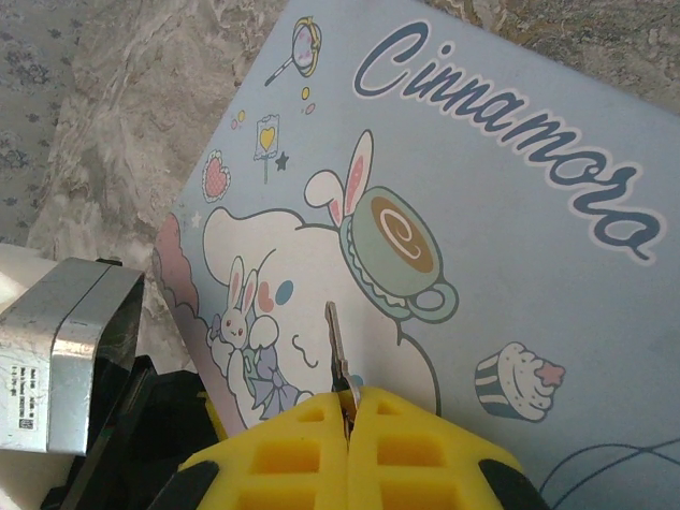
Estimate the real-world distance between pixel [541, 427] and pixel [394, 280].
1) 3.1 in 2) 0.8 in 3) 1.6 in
3
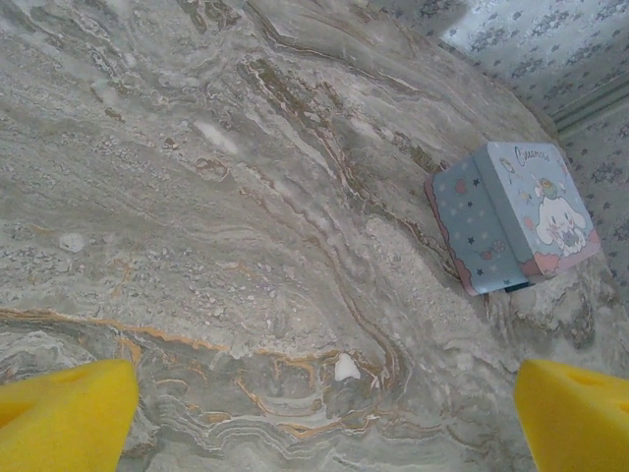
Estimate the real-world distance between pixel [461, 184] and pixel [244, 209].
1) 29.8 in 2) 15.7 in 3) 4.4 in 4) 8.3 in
4
